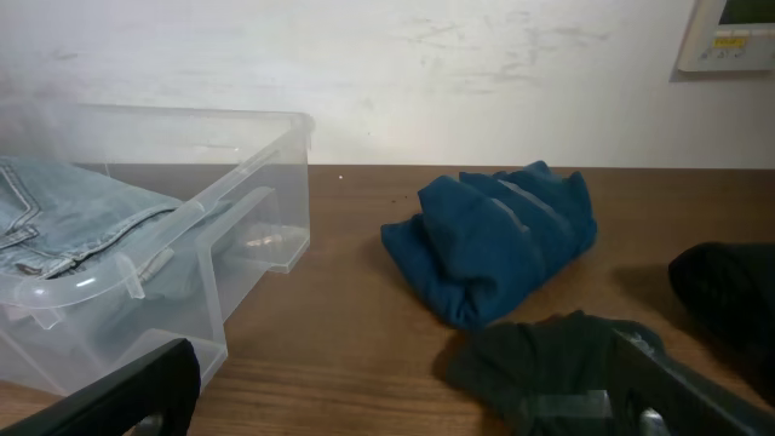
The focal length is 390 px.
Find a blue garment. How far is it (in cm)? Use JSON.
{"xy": [504, 224], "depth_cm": 30.5}
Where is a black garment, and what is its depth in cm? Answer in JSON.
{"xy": [523, 361], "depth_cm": 25.6}
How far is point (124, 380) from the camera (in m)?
0.07
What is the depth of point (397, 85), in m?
0.56
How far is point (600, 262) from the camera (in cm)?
39.4
